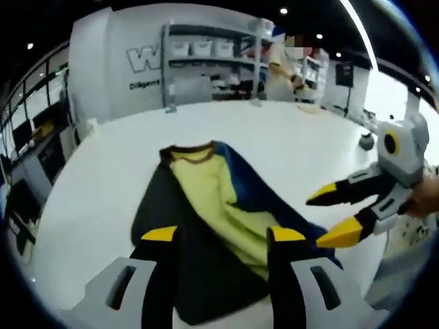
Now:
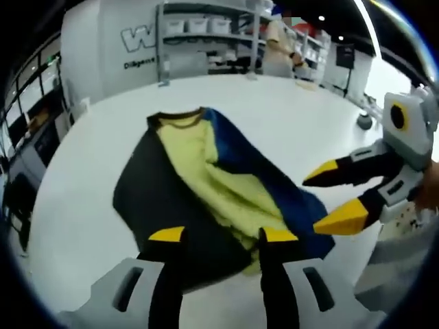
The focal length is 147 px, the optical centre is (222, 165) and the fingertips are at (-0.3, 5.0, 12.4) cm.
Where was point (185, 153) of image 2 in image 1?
[202, 191]
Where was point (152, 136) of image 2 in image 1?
[166, 170]
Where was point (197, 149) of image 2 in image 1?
[213, 186]
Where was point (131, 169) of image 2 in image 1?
[147, 204]
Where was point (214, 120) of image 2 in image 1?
[228, 157]
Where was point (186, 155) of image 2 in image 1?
[203, 193]
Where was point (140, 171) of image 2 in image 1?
[158, 208]
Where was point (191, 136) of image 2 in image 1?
[205, 172]
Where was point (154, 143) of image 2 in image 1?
[169, 178]
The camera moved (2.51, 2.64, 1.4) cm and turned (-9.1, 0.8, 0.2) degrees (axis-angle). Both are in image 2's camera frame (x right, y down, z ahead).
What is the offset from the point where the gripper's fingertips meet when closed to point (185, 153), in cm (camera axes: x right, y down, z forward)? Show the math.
Same point in image 1: (202, 191)
Lens distortion: too large to triangulate
Estimated depth ~ 26.1 cm
Right of the camera ~ -6.8 cm
Down from the camera ~ -2.0 cm
Offset = (right, down, depth) - fingertips = (-6.8, -2.0, 26.1) - (-0.3, 5.0, 12.4) = (-6.5, -7.0, 13.7) cm
Would closing now pinch that exact spot? no
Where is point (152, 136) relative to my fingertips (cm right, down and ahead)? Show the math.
Same point in image 1: (166, 170)
Lens distortion: too large to triangulate
Estimated depth ~ 29.0 cm
Right of the camera ~ -15.4 cm
Down from the camera ~ -6.4 cm
Offset = (right, down, depth) - fingertips = (-15.4, -6.4, 29.0) - (-0.3, 5.0, 12.4) = (-15.1, -11.4, 16.6) cm
Would closing now pinch that exact spot? no
